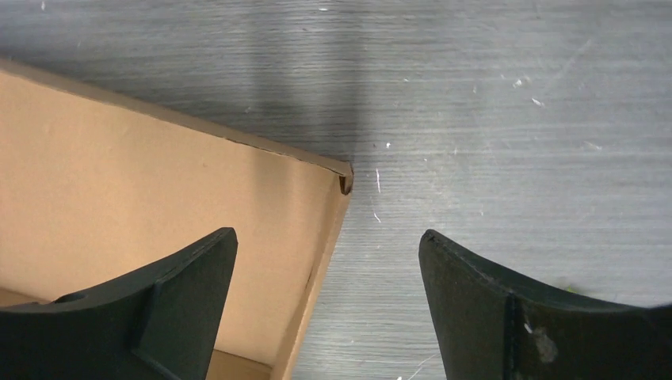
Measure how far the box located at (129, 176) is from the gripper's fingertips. Approximately 16.8 centimeters.
